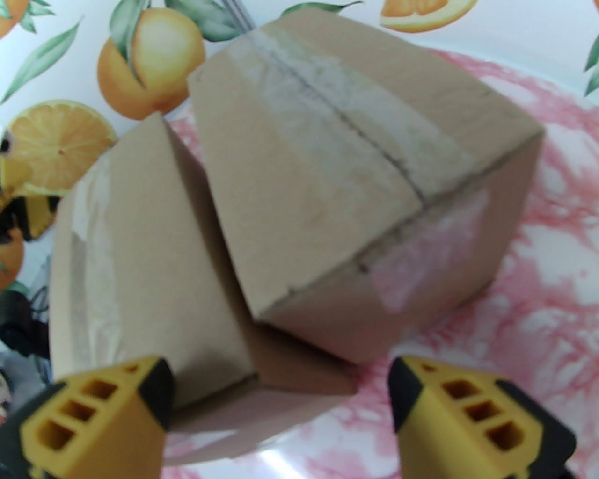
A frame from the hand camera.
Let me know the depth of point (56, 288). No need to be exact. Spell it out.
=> one hundred sixty-nine millimetres
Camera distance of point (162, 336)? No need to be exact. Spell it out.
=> one hundred fourteen millimetres
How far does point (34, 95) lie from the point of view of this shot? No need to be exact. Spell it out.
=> four hundred forty millimetres
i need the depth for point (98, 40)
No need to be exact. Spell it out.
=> four hundred eighty-one millimetres
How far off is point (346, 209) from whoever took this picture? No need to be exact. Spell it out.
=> one hundred four millimetres
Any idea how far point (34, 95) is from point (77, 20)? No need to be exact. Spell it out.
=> one hundred eighty-four millimetres
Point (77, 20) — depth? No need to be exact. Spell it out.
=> four hundred twenty-three millimetres
